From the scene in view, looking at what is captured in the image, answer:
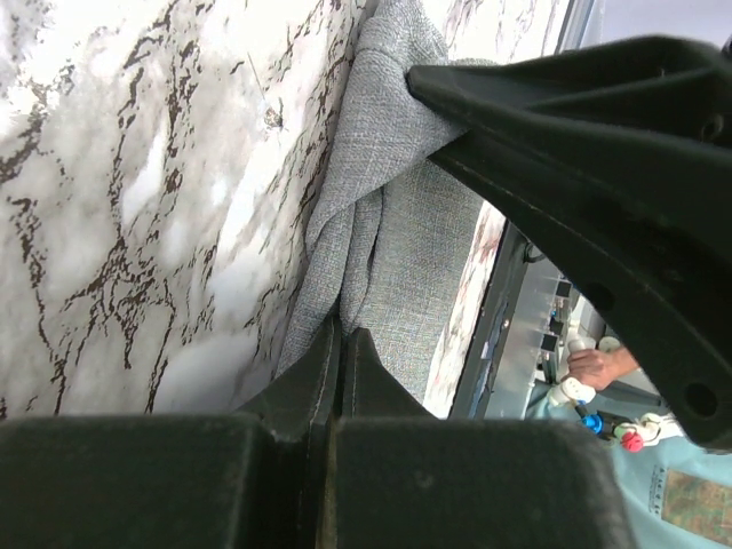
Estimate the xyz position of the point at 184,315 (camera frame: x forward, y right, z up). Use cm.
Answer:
(10.1, -4.2, -0.8)

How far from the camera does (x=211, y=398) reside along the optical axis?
11.4cm

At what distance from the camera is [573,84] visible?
136 millimetres

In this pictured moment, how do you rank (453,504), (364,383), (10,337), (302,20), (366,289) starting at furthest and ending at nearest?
(366,289)
(302,20)
(364,383)
(10,337)
(453,504)

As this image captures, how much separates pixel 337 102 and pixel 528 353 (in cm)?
64.3

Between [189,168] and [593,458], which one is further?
[189,168]

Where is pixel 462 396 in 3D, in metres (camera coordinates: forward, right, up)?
(0.373, 0.078, -0.097)

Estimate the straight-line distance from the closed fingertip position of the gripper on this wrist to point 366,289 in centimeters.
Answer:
1.6

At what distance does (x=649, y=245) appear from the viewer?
0.108 meters

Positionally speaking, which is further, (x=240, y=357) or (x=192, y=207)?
(x=240, y=357)

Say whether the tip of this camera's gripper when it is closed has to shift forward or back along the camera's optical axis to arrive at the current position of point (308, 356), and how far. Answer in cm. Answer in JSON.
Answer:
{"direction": "back", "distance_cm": 3.8}

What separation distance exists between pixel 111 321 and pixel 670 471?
1183 mm

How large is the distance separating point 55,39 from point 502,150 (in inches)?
4.17

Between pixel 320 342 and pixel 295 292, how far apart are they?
2.1cm

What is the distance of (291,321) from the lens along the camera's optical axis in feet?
0.442

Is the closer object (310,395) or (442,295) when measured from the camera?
(310,395)

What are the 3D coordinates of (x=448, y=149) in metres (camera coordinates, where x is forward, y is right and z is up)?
(0.134, 0.024, 0.039)

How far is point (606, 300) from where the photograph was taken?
11.9cm

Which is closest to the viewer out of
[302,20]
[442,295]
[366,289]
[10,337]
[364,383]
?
[10,337]

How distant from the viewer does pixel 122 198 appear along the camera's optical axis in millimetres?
82

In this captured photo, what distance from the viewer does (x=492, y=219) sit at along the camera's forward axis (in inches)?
13.03

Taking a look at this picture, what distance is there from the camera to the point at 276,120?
11.3 cm

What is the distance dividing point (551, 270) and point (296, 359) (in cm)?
67.7

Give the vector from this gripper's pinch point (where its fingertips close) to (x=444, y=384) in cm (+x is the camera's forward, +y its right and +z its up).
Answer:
(16.3, 5.9, -5.4)

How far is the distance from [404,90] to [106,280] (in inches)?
3.61

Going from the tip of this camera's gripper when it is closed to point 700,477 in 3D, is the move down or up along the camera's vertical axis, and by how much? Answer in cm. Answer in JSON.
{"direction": "down", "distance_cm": 39.5}

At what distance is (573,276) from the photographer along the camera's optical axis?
12.4 centimetres
